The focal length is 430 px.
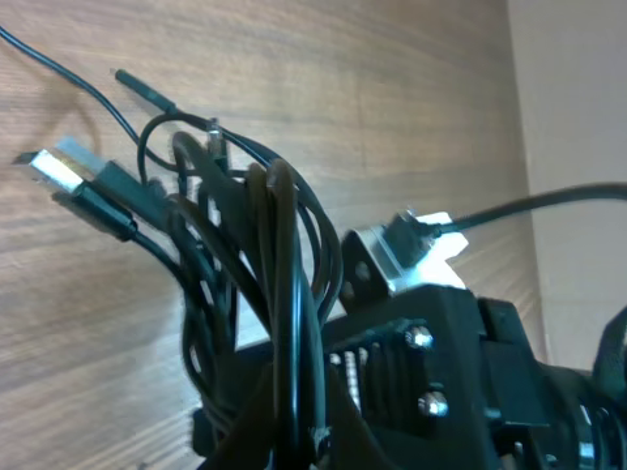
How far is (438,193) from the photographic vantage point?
1.653 feet

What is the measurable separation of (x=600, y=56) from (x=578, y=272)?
349mm

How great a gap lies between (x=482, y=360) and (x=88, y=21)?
0.253m

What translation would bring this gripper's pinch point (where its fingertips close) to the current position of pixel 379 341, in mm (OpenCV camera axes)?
(24, 0, 42)

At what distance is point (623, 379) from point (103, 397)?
0.237m

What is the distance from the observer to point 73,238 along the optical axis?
0.216 m

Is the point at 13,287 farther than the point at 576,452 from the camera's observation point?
Yes

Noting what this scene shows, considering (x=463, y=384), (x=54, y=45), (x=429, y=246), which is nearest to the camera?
(x=463, y=384)

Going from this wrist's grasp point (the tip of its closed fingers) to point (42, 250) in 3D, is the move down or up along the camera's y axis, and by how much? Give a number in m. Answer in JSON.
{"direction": "up", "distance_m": 0.027}

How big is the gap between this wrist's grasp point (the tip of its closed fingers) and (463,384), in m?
0.052

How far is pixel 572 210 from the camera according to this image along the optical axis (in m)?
0.724

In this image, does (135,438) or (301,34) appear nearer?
(135,438)

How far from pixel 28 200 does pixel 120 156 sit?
0.176 feet

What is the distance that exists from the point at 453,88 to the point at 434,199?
0.164 m

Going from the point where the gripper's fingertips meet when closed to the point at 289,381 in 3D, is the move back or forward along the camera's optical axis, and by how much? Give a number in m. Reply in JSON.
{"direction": "back", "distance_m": 0.020}

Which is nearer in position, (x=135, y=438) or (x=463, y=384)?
(x=463, y=384)

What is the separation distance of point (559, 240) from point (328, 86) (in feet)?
1.889

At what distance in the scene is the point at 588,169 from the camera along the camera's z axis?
2.276 ft

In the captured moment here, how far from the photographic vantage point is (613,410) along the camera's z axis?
14.9 centimetres

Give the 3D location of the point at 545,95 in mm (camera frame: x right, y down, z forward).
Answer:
(391, -235, 719)

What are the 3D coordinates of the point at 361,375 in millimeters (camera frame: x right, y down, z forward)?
(15, 44, 134)

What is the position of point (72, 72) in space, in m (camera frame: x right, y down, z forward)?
(-0.128, -0.086, 0.220)

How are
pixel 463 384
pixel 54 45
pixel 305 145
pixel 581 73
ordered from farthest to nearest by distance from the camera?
pixel 581 73 → pixel 305 145 → pixel 54 45 → pixel 463 384

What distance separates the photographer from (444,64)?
1.762 ft

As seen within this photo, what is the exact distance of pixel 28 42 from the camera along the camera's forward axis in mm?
206

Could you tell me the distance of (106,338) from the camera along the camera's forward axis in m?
0.225

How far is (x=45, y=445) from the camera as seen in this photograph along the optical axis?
7.92 inches
